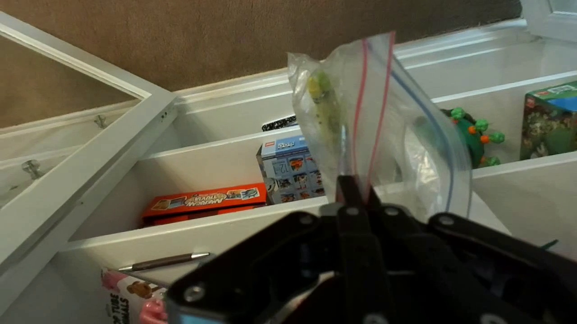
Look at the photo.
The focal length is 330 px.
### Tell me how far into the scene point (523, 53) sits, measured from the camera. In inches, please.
~37.0 inches

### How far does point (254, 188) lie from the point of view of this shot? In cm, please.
~73.7 centimeters

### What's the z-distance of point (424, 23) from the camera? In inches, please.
~40.0 inches

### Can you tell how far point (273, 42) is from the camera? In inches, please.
~40.3 inches

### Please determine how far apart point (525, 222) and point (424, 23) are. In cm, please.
~76.2 centimeters

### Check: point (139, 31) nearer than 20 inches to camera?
no

